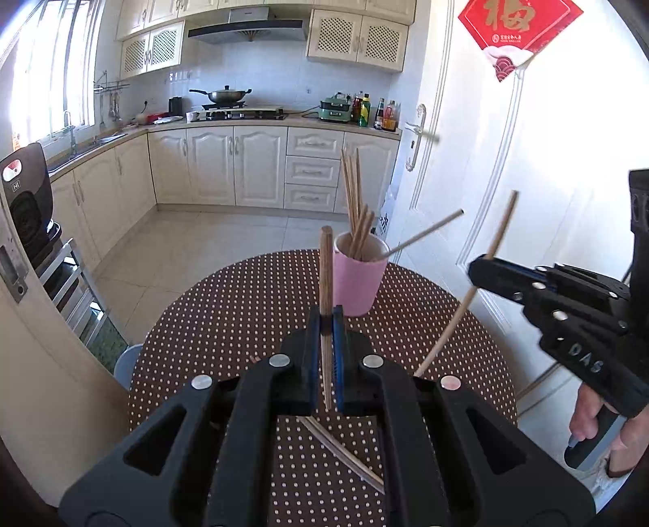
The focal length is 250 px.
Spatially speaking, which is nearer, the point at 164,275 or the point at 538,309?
the point at 538,309

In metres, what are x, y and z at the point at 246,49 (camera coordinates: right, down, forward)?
(-0.693, -1.713, 1.550)

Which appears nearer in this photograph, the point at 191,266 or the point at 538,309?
the point at 538,309

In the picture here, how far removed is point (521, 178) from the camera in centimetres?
38.8

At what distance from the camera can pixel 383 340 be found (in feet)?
1.157

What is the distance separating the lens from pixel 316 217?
2008 millimetres

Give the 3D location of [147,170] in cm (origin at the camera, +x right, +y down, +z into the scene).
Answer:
(-147.7, -65.3, 159.4)

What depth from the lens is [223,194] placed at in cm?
186.9

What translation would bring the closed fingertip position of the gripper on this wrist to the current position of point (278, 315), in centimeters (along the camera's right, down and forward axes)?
(-7.4, 6.5, 23.8)

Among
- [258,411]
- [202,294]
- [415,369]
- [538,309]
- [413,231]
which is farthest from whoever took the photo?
[413,231]

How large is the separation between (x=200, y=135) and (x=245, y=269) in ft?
5.353

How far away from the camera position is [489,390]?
0.270 m

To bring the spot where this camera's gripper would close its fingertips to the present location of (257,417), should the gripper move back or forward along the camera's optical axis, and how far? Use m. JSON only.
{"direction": "back", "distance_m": 0.077}

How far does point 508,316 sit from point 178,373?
60.7 cm

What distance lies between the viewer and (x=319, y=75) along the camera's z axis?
1.753 m

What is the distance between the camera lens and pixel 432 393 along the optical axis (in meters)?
0.067

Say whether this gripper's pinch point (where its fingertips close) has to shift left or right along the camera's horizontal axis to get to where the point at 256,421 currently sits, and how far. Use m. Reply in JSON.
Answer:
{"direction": "left", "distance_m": 0.018}

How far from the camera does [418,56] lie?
4.045 feet

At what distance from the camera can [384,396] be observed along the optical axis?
0.205 ft

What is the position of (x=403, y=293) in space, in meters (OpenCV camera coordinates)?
(0.139, 0.079, 0.440)

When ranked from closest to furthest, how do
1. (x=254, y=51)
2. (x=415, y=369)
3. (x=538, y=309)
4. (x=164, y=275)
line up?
(x=538, y=309), (x=415, y=369), (x=164, y=275), (x=254, y=51)

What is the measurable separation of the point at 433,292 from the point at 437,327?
8.5 centimetres

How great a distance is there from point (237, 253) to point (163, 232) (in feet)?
2.233

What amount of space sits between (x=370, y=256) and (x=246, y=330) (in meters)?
0.218

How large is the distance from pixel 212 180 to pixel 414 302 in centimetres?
183.8

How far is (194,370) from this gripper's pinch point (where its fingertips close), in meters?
0.253
